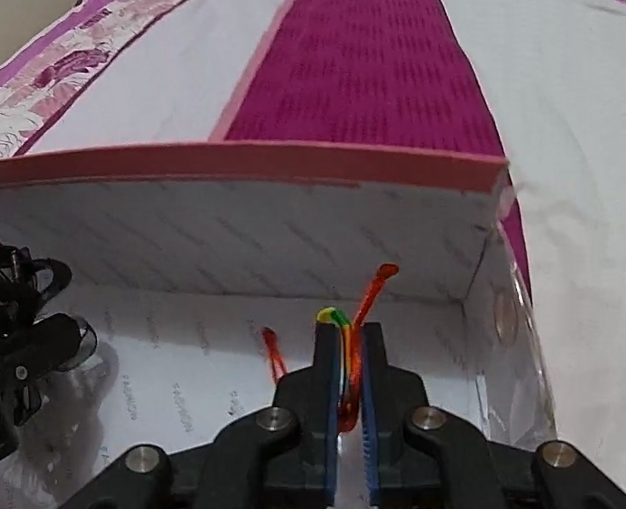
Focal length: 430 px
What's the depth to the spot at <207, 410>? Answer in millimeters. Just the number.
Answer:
156
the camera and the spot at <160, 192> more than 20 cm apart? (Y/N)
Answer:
N.
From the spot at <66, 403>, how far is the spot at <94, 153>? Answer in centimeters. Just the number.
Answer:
11.3
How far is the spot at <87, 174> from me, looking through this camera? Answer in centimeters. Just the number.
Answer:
13.6
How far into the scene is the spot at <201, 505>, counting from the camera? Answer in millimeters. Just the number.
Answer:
54
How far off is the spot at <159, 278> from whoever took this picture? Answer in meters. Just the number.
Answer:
0.186
